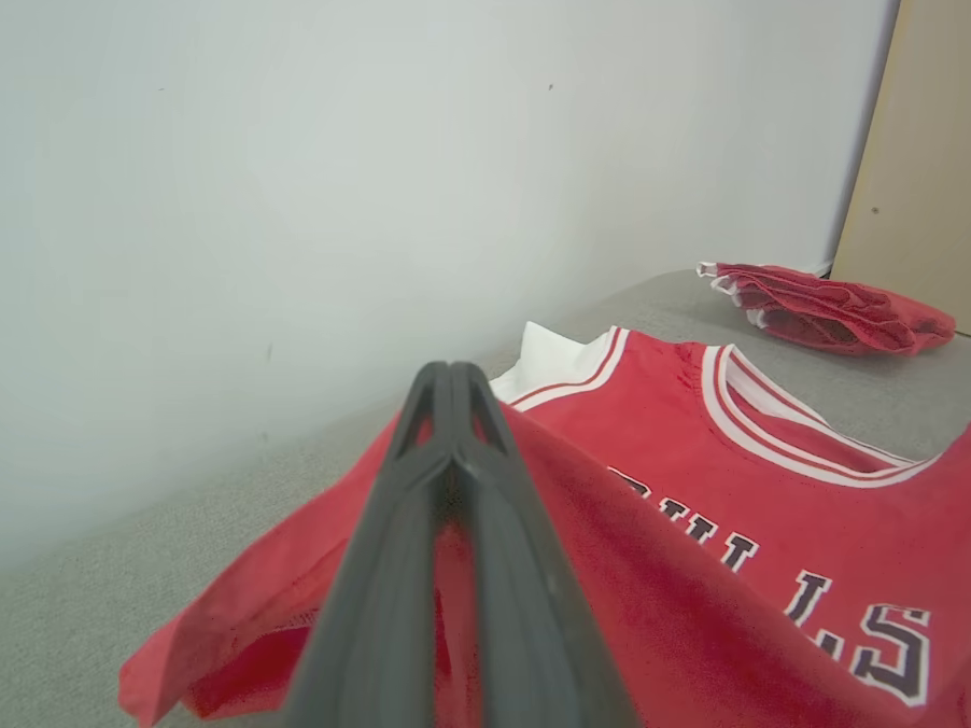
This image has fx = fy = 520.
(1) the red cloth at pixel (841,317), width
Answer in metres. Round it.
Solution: 0.05
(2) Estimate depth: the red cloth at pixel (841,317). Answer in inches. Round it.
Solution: 15
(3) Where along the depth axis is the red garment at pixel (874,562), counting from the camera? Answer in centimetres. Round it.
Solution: 22
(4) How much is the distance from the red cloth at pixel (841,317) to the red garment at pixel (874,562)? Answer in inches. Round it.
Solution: 9
